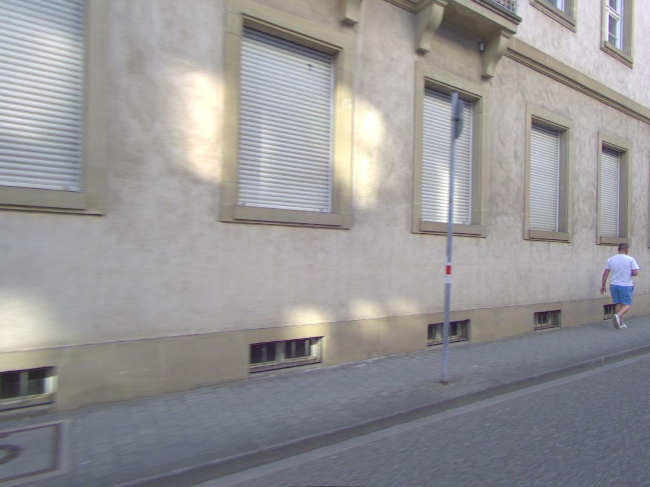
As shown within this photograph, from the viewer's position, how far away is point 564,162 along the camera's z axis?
814cm

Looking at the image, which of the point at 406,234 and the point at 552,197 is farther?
the point at 552,197

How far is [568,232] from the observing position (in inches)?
321

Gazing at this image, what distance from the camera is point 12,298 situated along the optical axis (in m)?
3.37

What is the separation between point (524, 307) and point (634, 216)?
5218mm

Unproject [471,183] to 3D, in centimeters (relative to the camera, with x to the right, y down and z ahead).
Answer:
(246, -97, 669)

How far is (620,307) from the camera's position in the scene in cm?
793

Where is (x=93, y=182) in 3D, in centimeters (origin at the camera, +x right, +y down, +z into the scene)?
(-210, -54, 367)

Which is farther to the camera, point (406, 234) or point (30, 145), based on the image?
point (406, 234)

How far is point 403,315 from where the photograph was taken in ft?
18.7

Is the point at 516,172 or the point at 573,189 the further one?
the point at 573,189

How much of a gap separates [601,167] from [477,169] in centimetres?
490

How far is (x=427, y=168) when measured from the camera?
6.21m

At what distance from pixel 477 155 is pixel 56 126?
5831 millimetres

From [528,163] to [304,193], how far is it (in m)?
5.00

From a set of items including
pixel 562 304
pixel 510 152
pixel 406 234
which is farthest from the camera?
pixel 562 304

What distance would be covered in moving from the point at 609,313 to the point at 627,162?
4.18 metres

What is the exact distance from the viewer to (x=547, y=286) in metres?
7.82

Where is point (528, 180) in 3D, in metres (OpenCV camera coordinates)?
(3.92, -1.17, 7.68)

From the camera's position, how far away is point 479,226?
6.56m

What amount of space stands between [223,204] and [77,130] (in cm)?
145

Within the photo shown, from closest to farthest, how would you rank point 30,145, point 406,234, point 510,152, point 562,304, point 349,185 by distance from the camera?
1. point 30,145
2. point 349,185
3. point 406,234
4. point 510,152
5. point 562,304

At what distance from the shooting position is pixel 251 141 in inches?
184
